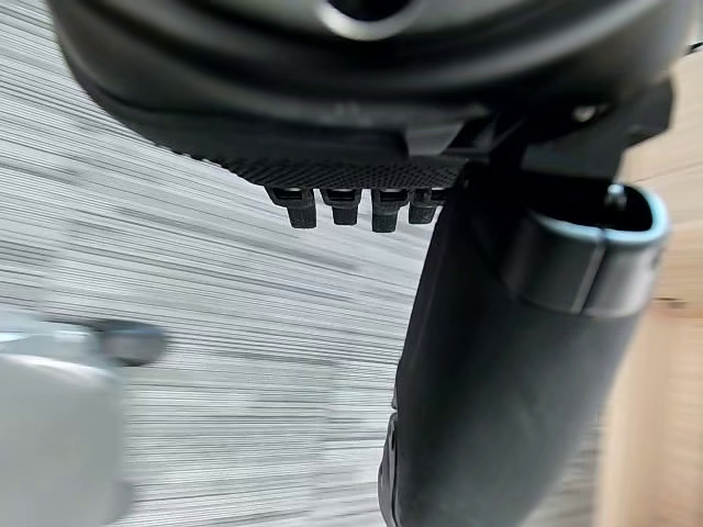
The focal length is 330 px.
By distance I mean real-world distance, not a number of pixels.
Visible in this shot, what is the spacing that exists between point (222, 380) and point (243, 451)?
137 mm

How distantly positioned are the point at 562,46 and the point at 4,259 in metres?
0.67

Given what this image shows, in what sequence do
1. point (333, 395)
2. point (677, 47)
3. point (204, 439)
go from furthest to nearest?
point (333, 395), point (204, 439), point (677, 47)

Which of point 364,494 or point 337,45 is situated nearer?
point 337,45

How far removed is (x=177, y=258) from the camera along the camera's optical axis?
54.6cm

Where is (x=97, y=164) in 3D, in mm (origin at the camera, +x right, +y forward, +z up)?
(-415, 503, 179)

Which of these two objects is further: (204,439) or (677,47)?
(204,439)

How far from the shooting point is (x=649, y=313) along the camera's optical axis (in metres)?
1.15

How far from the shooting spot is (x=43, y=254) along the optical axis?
467 mm

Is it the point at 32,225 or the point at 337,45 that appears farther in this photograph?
the point at 32,225

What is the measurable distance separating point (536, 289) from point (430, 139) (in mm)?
27

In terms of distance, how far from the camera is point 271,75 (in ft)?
0.14

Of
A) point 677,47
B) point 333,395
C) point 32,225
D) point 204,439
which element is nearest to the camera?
point 677,47

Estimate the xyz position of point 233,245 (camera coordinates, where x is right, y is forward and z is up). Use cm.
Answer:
(-23.9, 58.8, 6.2)

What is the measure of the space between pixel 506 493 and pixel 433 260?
0.04m

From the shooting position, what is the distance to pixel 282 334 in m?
0.63

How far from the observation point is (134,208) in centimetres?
52.2

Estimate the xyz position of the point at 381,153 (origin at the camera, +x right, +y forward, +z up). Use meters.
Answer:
(0.002, 0.052, 0.020)

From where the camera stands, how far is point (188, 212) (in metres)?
0.56

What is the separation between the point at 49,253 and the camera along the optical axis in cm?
47.1

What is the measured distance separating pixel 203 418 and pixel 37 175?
447 mm

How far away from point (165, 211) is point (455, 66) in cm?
61.4

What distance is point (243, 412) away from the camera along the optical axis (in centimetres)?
59.0
